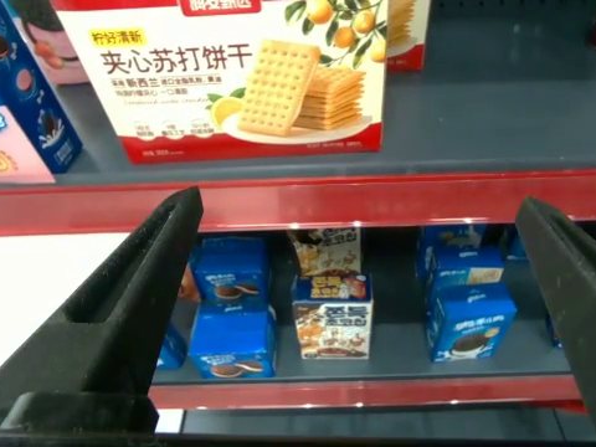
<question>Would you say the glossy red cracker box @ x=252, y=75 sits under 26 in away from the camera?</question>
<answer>yes</answer>
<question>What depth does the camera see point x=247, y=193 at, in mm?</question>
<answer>319 mm</answer>
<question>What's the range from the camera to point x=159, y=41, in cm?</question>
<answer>26.4 cm</answer>
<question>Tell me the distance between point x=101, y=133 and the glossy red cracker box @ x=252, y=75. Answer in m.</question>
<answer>0.177 m</answer>
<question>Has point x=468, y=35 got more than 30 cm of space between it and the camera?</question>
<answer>yes</answer>
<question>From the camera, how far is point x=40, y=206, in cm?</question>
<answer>33.8 cm</answer>
